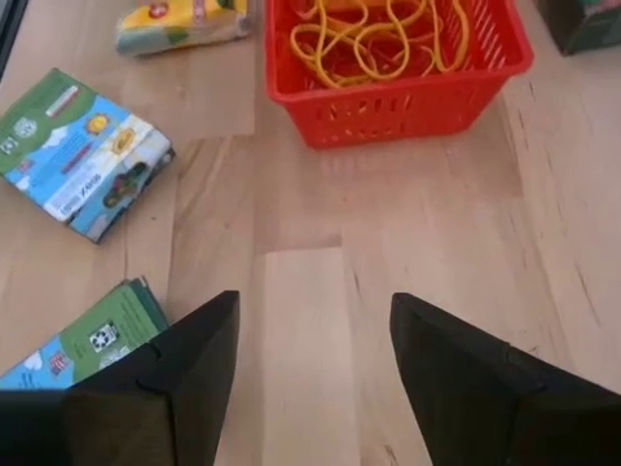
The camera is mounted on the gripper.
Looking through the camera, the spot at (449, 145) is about 23.7 cm away.
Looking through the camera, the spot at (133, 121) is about 23.1 cm away.
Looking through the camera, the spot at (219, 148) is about 25.1 cm away.
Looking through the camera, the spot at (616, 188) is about 21.7 cm away.
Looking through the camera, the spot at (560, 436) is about 5.3 cm away.
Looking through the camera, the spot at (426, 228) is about 21.7 cm away.
